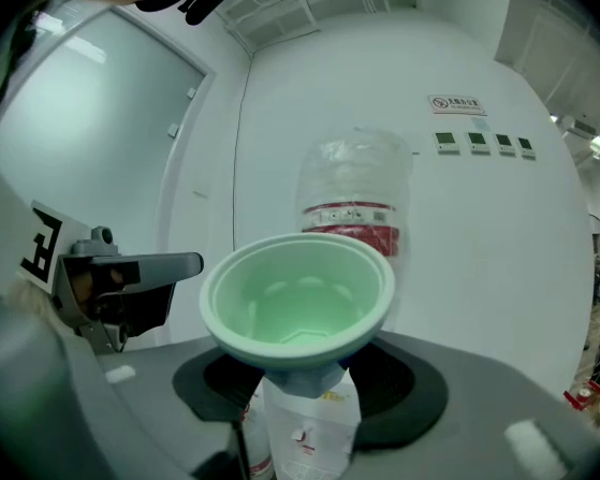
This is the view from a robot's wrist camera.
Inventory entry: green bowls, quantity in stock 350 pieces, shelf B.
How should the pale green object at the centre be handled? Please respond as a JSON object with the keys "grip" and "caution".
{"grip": "hold firmly but gently by the rim or sides", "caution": "keep it upright and avoid squeezing or dropping it"}
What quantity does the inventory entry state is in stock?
350 pieces
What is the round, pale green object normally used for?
It is a bowl, which is normally used for holding or serving food.
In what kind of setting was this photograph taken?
It was taken indoors, facing a plain white wall with a frosted door to the left.
how far the spot at pixel x=281, y=166 from the spot at pixel x=248, y=149
Use centimetres. Round it. Use a full sentence.
The 3D distance between the spot at pixel x=281, y=166 and the spot at pixel x=248, y=149 comes to 28 cm.
How far does the bottle @ x=354, y=197 lie from the point of view of this shot (centimetres)? Round it. Use a full sentence.
The distance between the lens and the bottle @ x=354, y=197 is 29 cm.
Report the point-to-point distance between the bottle @ x=354, y=197 and the spot at pixel x=394, y=129. Use centimetres. Round it. Use a full sentence.
Going straight from the bottle @ x=354, y=197 to the spot at pixel x=394, y=129 covers 49 cm.
